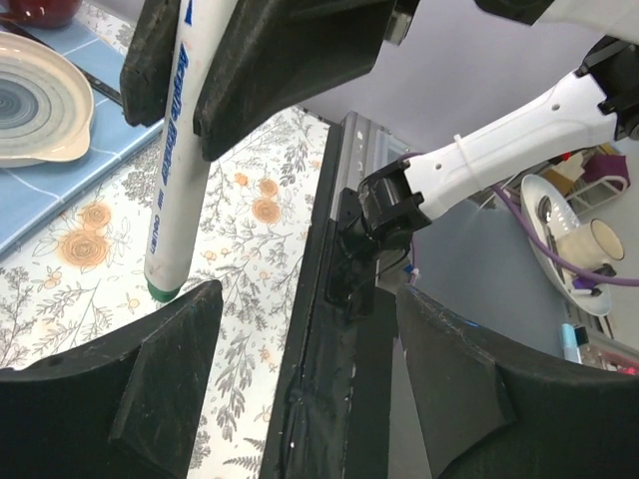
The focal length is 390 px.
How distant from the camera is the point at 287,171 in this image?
0.581m

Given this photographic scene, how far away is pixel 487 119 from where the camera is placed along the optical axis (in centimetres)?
68.0

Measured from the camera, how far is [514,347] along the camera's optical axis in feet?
0.278

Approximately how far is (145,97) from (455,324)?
0.091 metres

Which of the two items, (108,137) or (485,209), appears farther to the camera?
(485,209)

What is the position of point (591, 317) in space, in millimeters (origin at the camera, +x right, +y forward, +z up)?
(543, 751, -145)

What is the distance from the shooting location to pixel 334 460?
0.408m

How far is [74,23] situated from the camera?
0.535 m

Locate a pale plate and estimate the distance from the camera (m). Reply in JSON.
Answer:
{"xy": [41, 105], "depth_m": 0.441}

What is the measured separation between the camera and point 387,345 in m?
0.510

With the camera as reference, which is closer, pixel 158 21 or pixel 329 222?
pixel 158 21

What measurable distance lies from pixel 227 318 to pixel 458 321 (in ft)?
1.182

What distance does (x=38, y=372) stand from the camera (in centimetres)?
6.2

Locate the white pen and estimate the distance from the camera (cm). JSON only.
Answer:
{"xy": [170, 190], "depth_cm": 9.8}

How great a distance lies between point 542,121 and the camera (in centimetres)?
37.3

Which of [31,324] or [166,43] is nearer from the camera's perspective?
[166,43]

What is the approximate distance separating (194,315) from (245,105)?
6.2 cm

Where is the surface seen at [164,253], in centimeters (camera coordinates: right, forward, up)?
(-4.1, 10.8, -0.3)

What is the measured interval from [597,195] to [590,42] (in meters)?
2.214
